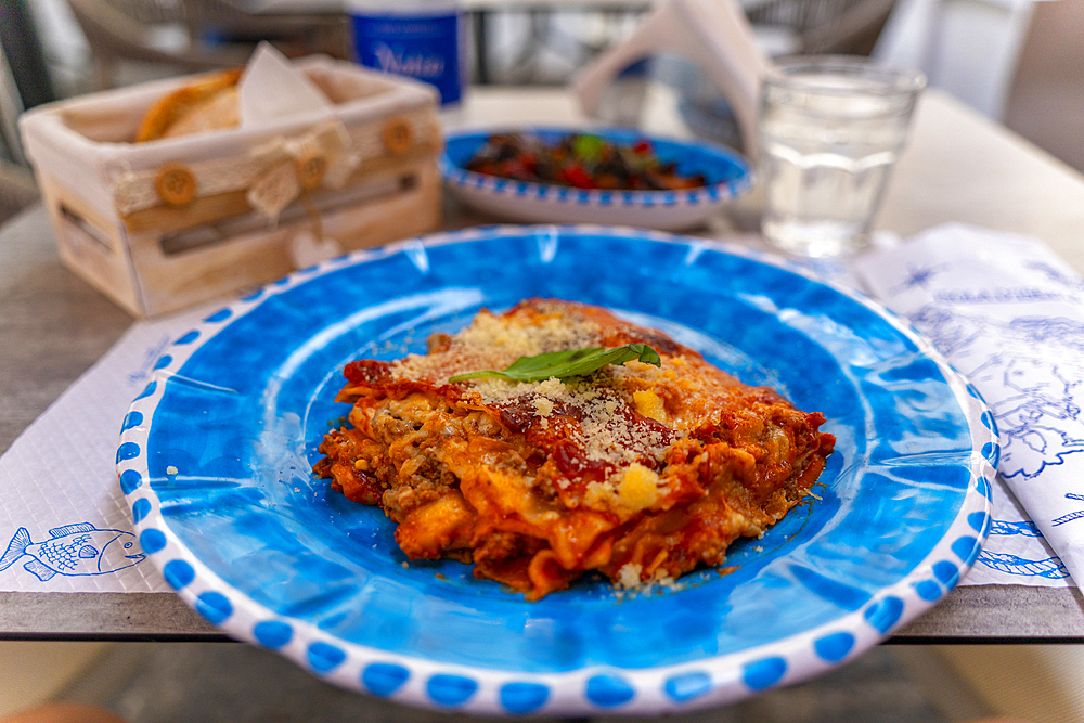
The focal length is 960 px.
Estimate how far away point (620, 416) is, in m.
0.306
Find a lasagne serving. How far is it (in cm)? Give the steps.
Location: (570, 451)
Edge pixels: (323, 442), (822, 468)
Apparent span = √((822 − 323)² + (468 − 442)²) = 500 px
True span ≈ 15.6 cm
Depth = focal length × true span / apparent span = 960 × 15.6 / 500 = 30.0 cm
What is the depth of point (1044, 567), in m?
0.294
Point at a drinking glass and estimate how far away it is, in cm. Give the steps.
Location: (830, 149)
Edge pixels: (800, 255), (856, 57)
Apparent span = √((856 − 800)² + (255 − 57)²) = 206 px
True span ≈ 10.2 cm
Depth = focal length × true span / apparent span = 960 × 10.2 / 206 = 47.5 cm
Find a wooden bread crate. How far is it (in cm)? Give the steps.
Location: (234, 186)
Edge pixels: (49, 209), (436, 160)
Apparent span = √((436 − 49)² + (209 − 160)²) = 390 px
True span ≈ 17.0 cm
Depth = focal length × true span / apparent span = 960 × 17.0 / 390 = 41.8 cm
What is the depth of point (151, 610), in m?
0.280
